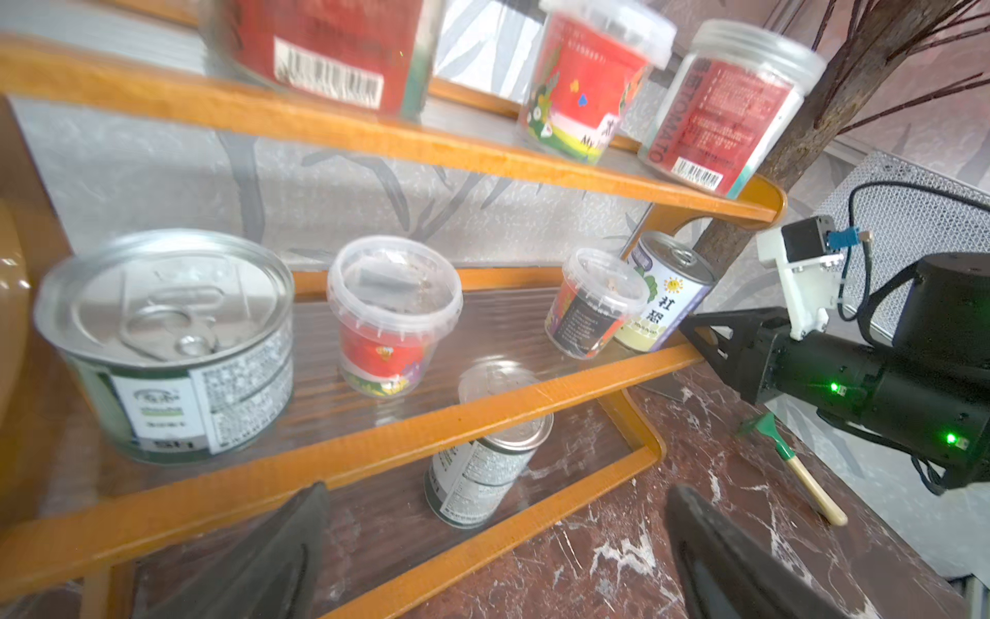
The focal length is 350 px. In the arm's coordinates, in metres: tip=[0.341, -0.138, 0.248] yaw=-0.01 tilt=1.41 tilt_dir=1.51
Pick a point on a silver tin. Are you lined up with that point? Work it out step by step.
Silver tin: at (163, 314)
Where the gripper would land if lowered straight down: below the image
Offset right in the image ≈ -0.121 m
Offset up in the image ≈ 0.054 m
Image right, in the arm's axes = (cos(yaw), sin(yaw)) = (cos(-0.01), sin(-0.01)) = (1.000, -0.010)
Image up, in the arm's axes = (-sin(yaw), cos(yaw)) = (0.010, 1.000)
Move = offset right × image right + offset up × image up = -0.121 × (1.000, -0.010) + 0.054 × (0.010, 1.000) = (-0.120, 0.055) m
New position = tip + move = (0.341, -0.138) + (-0.120, 0.055) = (0.221, -0.083) m
Distance to move = √((-0.120)² + 0.055²) = 0.132 m
Lined up (within 0.02 m)? 0.132 ≥ 0.02, so no
